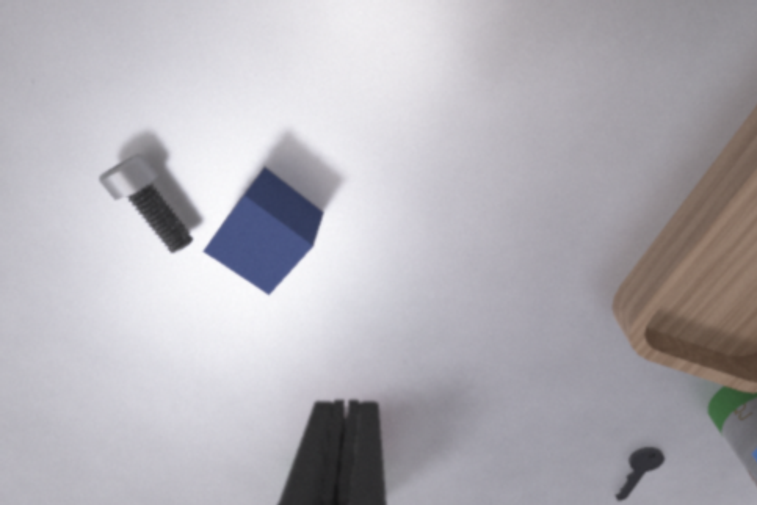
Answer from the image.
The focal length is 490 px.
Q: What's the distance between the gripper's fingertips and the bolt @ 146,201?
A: Estimated at 5.2 in.
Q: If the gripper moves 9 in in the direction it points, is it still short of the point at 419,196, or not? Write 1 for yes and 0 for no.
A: 0
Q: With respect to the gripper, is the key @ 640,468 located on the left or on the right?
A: For the key @ 640,468, it's right.
